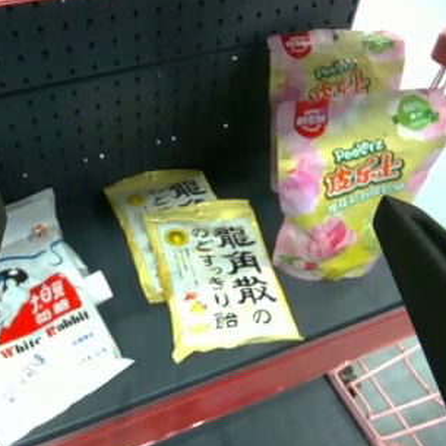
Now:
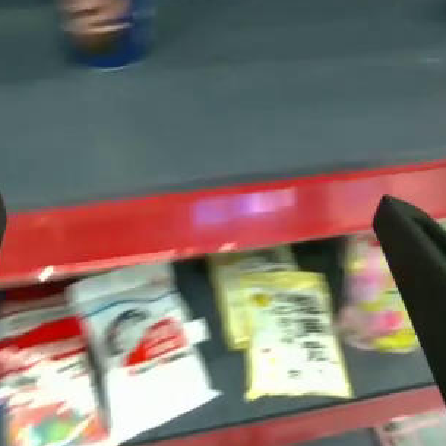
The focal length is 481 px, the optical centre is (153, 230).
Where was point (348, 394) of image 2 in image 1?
[296, 335]
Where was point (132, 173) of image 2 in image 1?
out of view
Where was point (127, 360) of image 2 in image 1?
[2, 336]
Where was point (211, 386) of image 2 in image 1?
[118, 355]
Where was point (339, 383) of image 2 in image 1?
[285, 324]
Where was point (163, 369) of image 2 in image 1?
[50, 341]
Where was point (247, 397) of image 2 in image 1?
[175, 357]
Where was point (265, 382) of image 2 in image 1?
[193, 336]
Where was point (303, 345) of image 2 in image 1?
[235, 284]
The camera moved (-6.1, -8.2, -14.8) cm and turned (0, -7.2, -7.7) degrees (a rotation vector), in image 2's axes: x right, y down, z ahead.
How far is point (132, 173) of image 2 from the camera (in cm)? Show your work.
Match in image 1: out of view, so can't triangulate
Estimated depth ≈ 29.2 cm
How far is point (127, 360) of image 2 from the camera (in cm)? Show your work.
Match in image 1: (2, 336)
Lens distortion: small
With the camera's turn undone = (2, 336) rotated by (0, 7.2, 7.7) degrees = (54, 316)
Shift in x = 54 - 127 = -73 px
Pixels from centre = 54 - 153 = -99 px
Depth = (focal length × move right - pixels from centre × move ahead) / shift = (481 × (-6.1) - (-99) × (-14.8)) / (-73) = (-2934.1 - 1465.2) / (-73) = -4399.3 / (-73) = 60.3 cm
